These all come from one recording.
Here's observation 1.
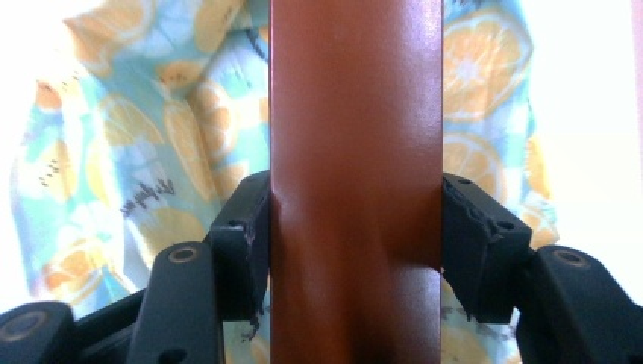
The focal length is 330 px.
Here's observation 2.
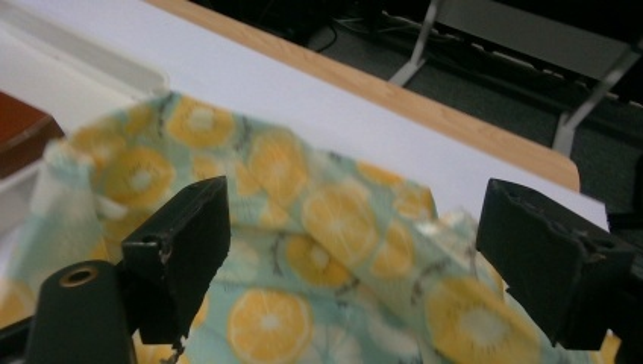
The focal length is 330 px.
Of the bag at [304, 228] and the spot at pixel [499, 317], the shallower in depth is the spot at pixel [499, 317].
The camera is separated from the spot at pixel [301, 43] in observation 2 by 170 centimetres.
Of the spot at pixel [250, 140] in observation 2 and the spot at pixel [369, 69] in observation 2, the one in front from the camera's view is the spot at pixel [250, 140] in observation 2.
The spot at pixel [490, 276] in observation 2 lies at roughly 16 centimetres from the camera.
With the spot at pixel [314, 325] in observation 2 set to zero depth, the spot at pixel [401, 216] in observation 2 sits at -4 centimetres.
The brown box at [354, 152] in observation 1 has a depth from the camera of 9 centimetres.
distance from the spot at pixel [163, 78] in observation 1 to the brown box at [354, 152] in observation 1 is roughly 11 centimetres
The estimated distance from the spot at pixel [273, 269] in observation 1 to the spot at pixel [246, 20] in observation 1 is 15 centimetres.
